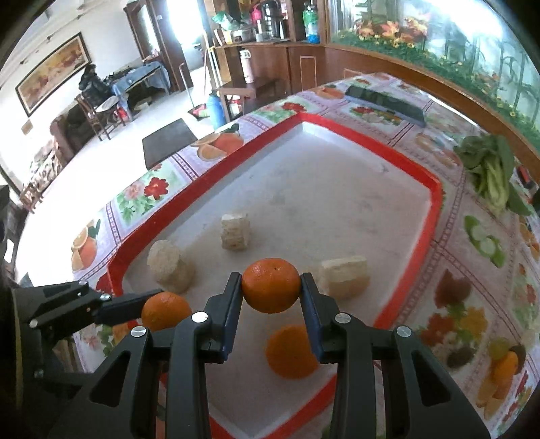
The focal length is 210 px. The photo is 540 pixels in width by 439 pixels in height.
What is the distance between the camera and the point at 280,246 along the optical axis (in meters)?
0.176

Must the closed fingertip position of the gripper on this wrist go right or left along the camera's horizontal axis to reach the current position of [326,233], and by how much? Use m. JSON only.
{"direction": "right", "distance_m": 0.050}

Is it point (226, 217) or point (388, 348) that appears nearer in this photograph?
point (388, 348)

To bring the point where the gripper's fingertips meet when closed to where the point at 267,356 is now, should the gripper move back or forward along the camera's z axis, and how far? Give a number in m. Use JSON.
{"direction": "back", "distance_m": 0.018}

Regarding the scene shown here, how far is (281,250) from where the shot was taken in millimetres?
174

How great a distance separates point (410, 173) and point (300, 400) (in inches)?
9.46

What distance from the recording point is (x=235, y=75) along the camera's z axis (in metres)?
1.594

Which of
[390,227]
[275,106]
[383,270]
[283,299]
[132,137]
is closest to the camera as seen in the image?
[283,299]

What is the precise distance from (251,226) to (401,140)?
0.256m

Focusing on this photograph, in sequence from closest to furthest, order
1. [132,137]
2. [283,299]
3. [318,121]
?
[283,299]
[318,121]
[132,137]

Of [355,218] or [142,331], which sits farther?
[355,218]

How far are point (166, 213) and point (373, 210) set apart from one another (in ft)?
0.665

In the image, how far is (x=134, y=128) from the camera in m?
2.244

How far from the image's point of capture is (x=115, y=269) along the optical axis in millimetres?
158

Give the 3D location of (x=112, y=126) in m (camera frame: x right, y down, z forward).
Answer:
(-2.592, -1.645, 2.422)

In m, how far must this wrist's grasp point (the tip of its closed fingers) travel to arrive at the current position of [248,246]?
0.057

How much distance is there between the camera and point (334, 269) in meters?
0.134

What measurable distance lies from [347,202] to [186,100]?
3.054 metres

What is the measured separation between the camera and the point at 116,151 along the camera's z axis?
6.417 feet

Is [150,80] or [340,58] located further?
[150,80]

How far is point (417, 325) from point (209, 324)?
0.160 m

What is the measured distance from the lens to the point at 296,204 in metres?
0.198

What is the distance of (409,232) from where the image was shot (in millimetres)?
166

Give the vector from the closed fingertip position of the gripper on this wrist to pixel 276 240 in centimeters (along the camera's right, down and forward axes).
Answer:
(0.6, -2.3, 5.0)

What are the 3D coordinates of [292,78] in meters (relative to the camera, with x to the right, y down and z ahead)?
(0.165, -0.993, 1.146)

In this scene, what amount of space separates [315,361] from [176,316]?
0.291 ft

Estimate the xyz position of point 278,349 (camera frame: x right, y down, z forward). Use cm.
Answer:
(0.6, 7.4, 10.8)
